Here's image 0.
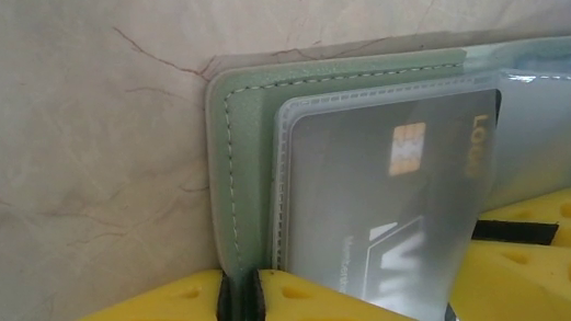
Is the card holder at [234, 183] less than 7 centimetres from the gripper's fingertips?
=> Yes
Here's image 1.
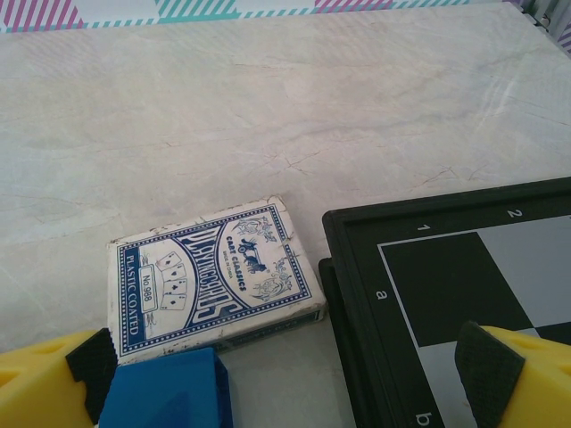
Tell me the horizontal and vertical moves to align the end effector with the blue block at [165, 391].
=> 4.0 centimetres to the left, 3.2 centimetres down
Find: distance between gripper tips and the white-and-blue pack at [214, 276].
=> 7.2 centimetres
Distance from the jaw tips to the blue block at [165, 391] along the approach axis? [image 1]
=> 1.0 centimetres
